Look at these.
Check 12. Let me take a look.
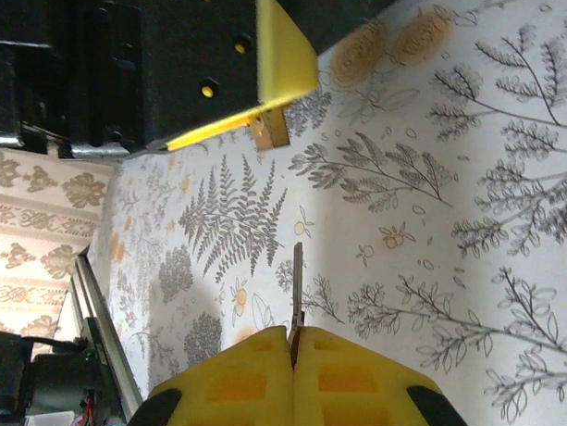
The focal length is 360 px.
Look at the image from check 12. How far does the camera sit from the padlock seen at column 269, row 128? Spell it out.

Fourteen centimetres.

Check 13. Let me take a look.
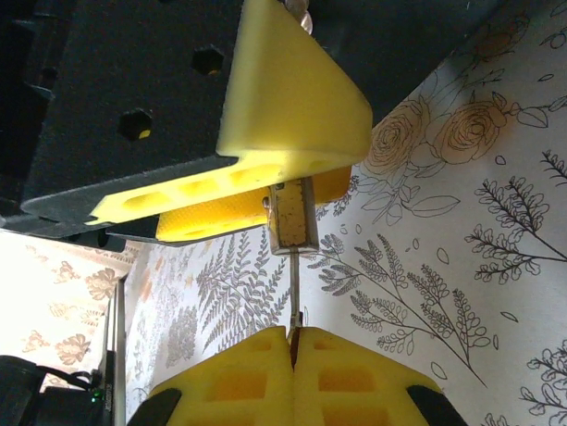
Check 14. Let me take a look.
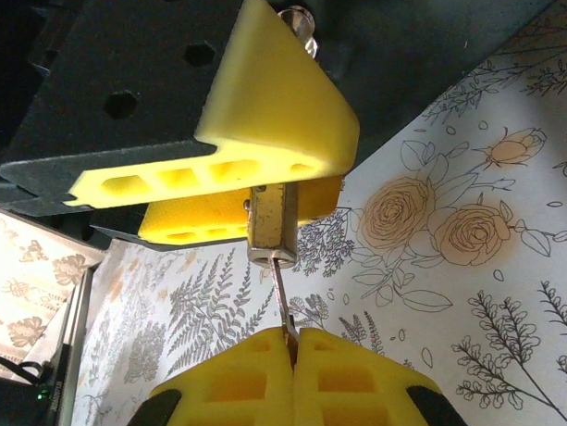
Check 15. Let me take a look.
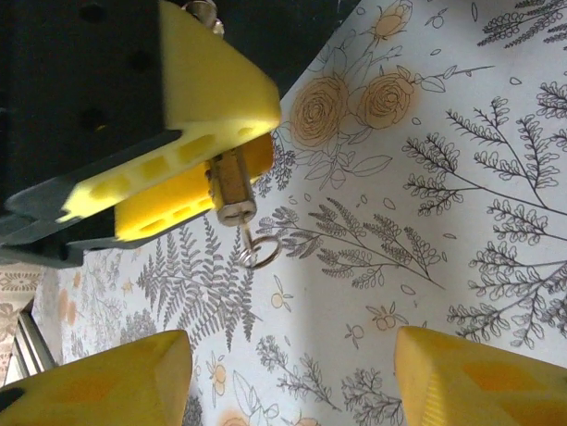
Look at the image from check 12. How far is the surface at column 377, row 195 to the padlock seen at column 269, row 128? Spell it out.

Seven centimetres.

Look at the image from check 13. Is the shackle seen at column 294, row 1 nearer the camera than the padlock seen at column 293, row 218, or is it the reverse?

The padlock.

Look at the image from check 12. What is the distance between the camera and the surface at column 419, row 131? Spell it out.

Sixteen centimetres.

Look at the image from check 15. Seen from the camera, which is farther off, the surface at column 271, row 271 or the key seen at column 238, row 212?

The surface at column 271, row 271.

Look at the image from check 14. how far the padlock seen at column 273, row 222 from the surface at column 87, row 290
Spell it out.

Sixty-two centimetres.

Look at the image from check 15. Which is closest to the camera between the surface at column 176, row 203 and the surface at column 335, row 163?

The surface at column 176, row 203.

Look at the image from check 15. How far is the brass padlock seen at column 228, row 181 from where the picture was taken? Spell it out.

Ten centimetres.

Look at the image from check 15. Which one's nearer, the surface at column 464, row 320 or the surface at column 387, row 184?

The surface at column 464, row 320.

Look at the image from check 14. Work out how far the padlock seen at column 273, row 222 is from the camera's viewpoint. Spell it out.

Eight centimetres.

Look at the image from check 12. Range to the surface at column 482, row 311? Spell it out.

Thirteen centimetres.

